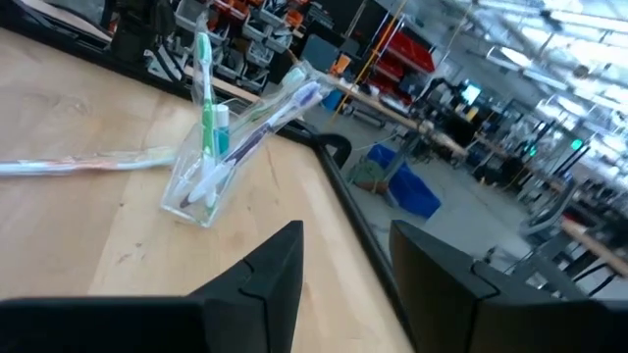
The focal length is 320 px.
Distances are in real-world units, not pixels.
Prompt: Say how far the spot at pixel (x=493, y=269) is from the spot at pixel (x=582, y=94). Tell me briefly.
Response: Roughly 5.980 m in a straight line.

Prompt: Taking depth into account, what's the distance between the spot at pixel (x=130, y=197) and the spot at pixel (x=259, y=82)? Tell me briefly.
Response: Around 1.927 m, point to point.

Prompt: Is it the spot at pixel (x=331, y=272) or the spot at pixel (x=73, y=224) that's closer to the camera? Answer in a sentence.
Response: That's the spot at pixel (x=73, y=224).

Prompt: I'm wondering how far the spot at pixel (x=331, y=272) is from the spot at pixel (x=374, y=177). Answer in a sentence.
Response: They're about 2.720 m apart.

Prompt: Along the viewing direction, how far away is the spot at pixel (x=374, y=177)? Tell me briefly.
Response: Roughly 3.032 m.

